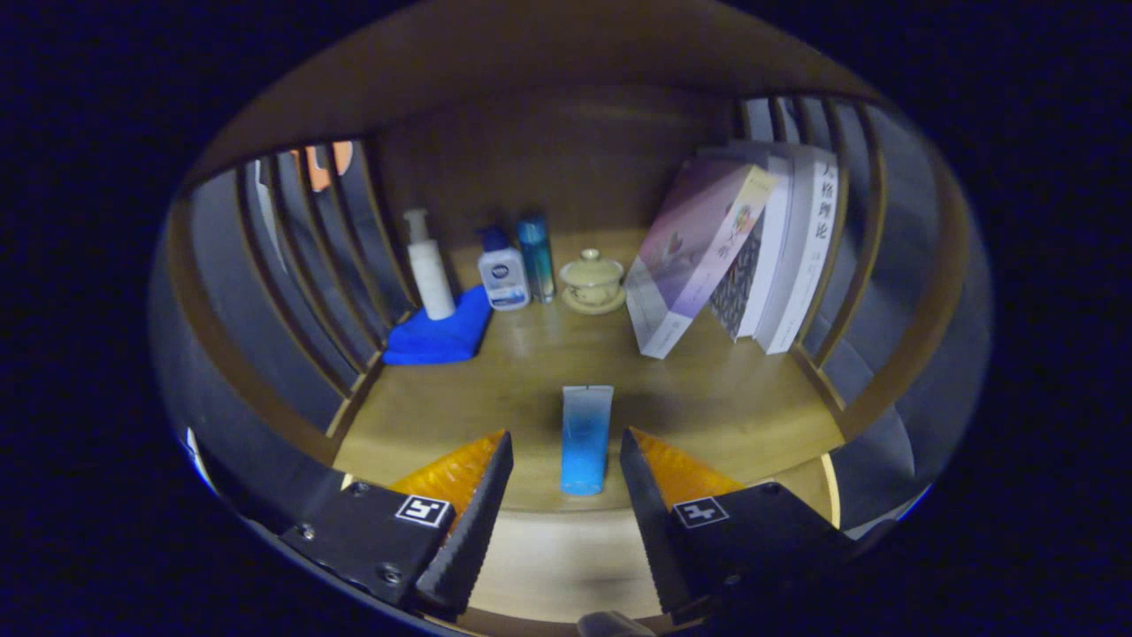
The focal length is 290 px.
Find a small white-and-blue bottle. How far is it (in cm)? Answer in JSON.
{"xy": [501, 272], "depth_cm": 36.5}
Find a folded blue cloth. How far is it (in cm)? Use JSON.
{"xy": [440, 336], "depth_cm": 32.8}
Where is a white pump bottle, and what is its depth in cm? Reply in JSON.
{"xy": [429, 264], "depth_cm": 34.8}
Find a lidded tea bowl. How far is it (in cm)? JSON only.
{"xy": [592, 280], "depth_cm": 34.1}
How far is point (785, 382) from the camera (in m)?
0.24
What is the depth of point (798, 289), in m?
0.21
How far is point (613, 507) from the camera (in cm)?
16.6
